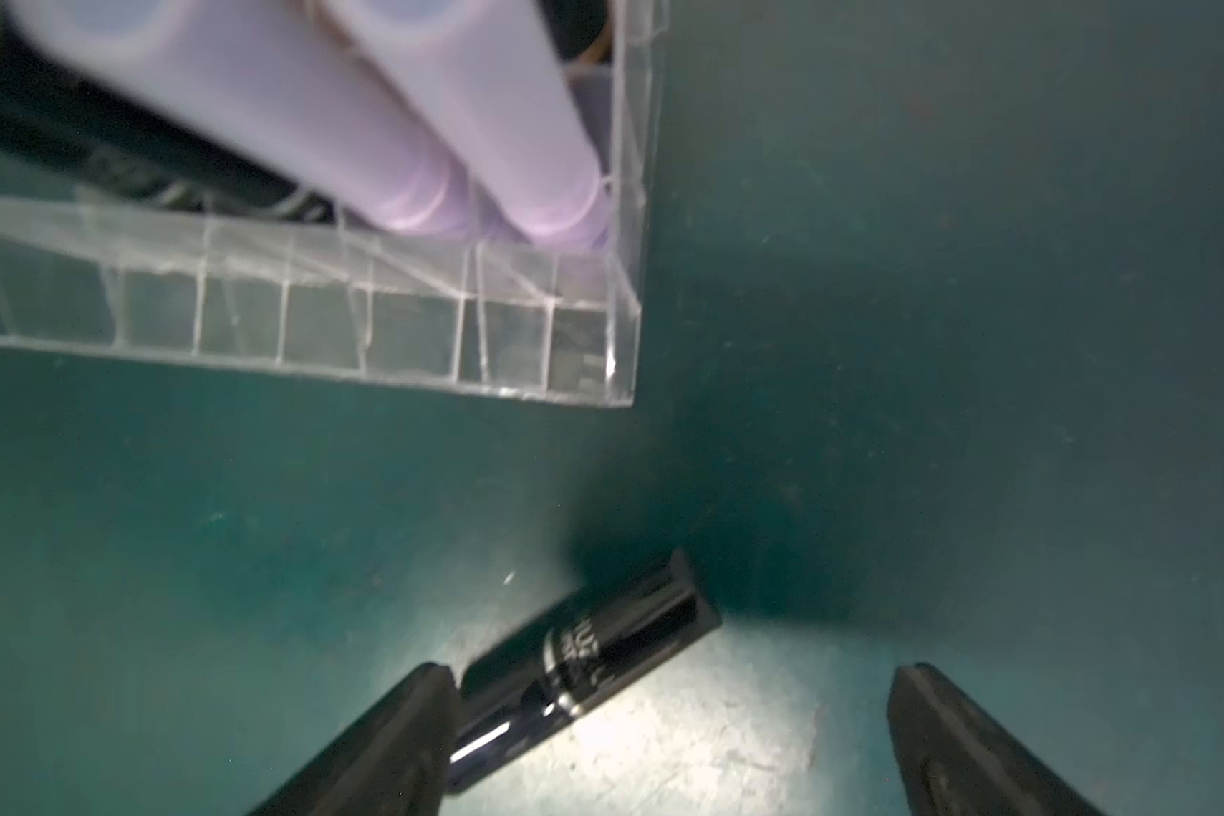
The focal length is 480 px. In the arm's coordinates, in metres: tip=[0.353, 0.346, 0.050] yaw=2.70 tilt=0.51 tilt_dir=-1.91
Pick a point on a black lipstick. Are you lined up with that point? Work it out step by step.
Black lipstick: pixel (584, 652)
Spot straight below the gripper: (670, 650)
Offset right in the image ≈ -0.021 m
Offset up in the image ≈ -0.001 m
Image right, in the arm's axes = (cos(yaw), sin(yaw)) = (cos(2.70), sin(2.70)) = (-0.904, 0.427)
Image up, in the arm's axes = (-sin(yaw), cos(yaw)) = (-0.427, -0.904)
Move = offset right × image right + offset up × image up = -0.021 × (-0.904, 0.427) + (-0.001) × (-0.427, -0.904) = (0.019, -0.008) m
Goal = tip + move = (0.353, 0.346) + (0.019, -0.008) = (0.372, 0.338) m
Length of the move = √(0.019² + (-0.008)²) = 0.021 m
Lined up (within 0.02 m)? 0.021 ≥ 0.02, so no
